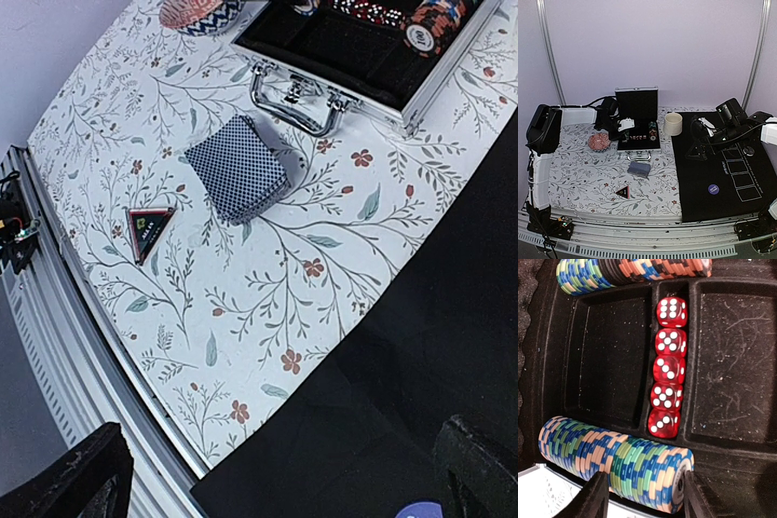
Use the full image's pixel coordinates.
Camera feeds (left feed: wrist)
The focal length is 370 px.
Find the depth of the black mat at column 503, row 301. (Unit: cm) roughly 21.7 centimeters
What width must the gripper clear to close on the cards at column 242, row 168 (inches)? roughly 2.5 inches
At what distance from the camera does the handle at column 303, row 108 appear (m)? roughly 0.313 meters
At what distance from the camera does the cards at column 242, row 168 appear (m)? roughly 0.301 meters
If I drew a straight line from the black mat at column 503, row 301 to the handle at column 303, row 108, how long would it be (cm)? roughly 23.0 centimeters
